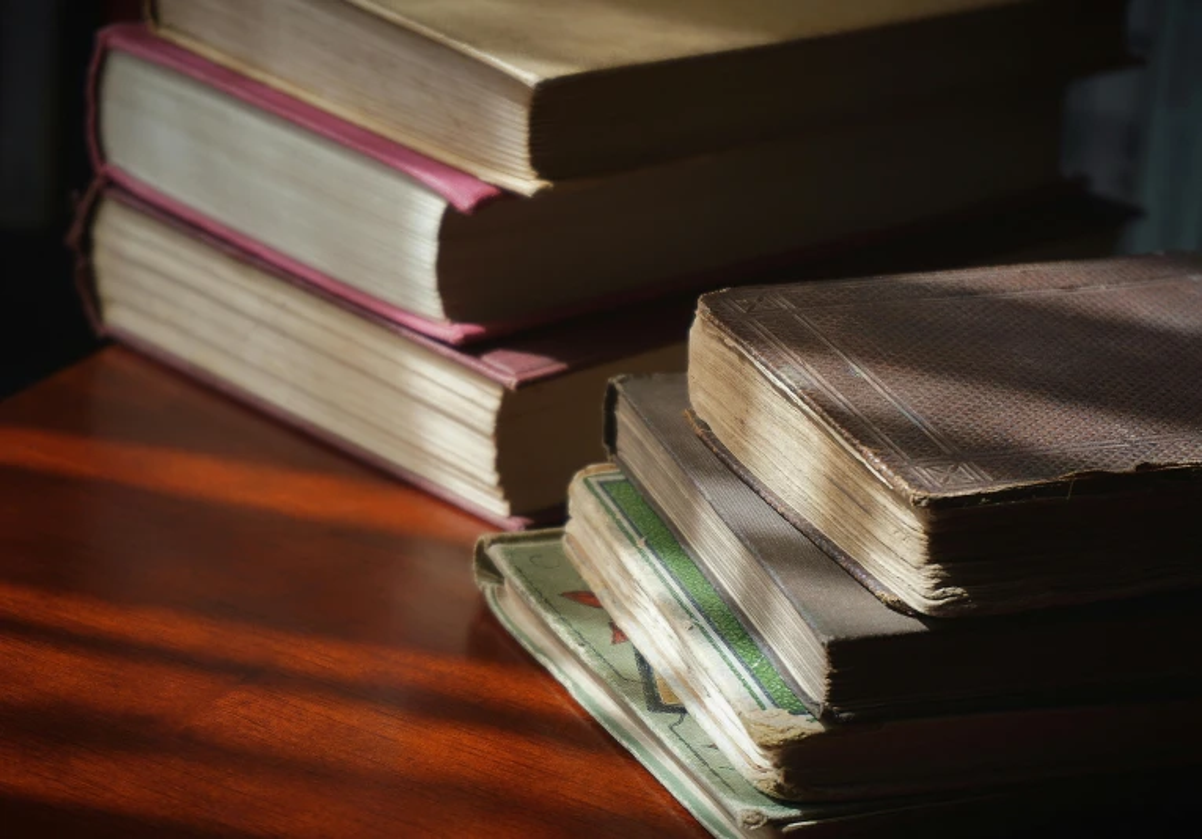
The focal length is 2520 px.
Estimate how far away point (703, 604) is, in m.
0.522
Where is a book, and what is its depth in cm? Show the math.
Location: (546, 238)
Edge pixels: (98, 167), (1048, 183)
Size in the image = √((1048 − 98)² + (183 − 167)²) = 950 px
Actual size ≈ 24.0 cm
Depth = focal length × actual size / size in the image = 2520 × 24.0 / 950 = 63.7 cm
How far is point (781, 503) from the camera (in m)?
0.515
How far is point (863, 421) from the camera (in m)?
0.496
